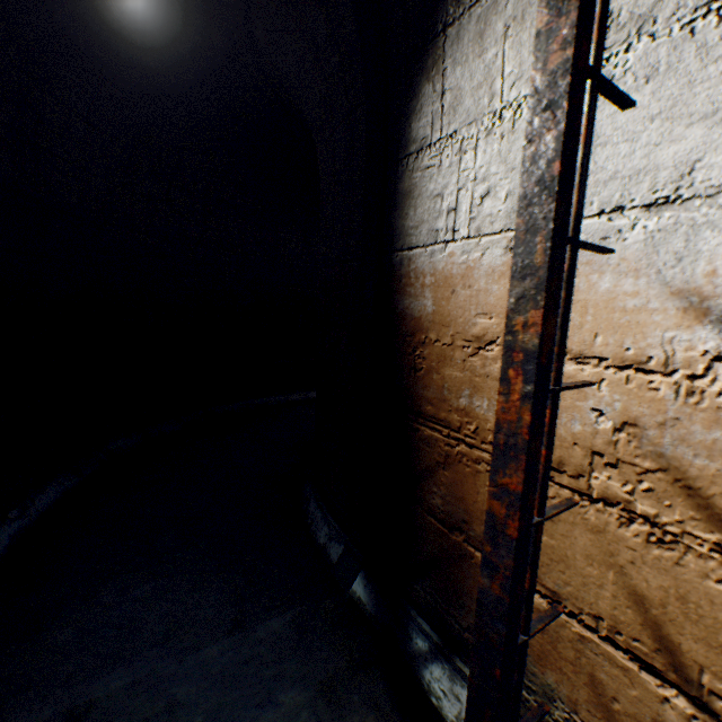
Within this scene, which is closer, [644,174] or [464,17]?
[644,174]

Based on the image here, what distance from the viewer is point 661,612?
2.52 ft

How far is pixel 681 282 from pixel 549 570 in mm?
772

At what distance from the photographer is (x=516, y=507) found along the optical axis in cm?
70

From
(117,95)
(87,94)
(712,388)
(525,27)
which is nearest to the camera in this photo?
(712,388)

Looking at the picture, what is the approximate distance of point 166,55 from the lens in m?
2.52

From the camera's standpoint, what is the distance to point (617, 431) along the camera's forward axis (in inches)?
32.4

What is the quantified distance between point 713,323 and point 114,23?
3.27 m

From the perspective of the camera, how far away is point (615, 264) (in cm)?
81

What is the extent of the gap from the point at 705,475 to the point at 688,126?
2.22 feet

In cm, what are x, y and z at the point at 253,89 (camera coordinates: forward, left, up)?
(290, 87, 218)

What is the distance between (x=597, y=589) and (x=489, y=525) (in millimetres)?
383

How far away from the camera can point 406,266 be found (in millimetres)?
1409

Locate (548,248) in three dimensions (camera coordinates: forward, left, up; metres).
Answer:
(0.63, -0.33, 0.20)

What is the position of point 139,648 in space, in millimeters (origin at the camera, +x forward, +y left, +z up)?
(1425, 875, -1133)

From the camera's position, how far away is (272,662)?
4.56 feet

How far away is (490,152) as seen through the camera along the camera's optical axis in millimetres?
1072

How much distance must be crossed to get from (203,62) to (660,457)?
350 centimetres

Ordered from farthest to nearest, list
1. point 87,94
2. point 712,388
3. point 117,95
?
point 117,95, point 87,94, point 712,388

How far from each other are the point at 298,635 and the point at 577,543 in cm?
122

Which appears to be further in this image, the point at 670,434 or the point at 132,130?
the point at 132,130

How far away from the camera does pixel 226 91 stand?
2.97m

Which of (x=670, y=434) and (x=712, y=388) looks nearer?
(x=712, y=388)
